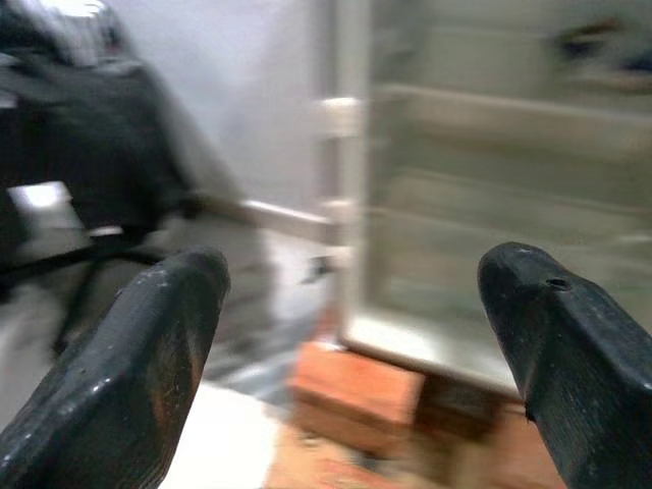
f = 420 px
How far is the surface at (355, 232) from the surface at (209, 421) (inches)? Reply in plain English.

Around 21.9 inches, point to point.

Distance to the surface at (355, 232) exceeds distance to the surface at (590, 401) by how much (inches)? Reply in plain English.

Around 16.7 inches deeper.

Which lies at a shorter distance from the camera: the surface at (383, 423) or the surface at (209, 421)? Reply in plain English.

I'd say the surface at (383, 423).

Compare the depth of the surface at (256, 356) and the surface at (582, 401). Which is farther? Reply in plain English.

The surface at (256, 356) lies farther out.

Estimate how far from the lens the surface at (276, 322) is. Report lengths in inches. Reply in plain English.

The surface at (276, 322) sits about 38.3 inches away.

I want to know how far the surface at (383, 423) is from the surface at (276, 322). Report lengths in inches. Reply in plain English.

Straight line: 15.7 inches.

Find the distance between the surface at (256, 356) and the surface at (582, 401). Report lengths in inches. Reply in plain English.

Somewhere around 35.3 inches.

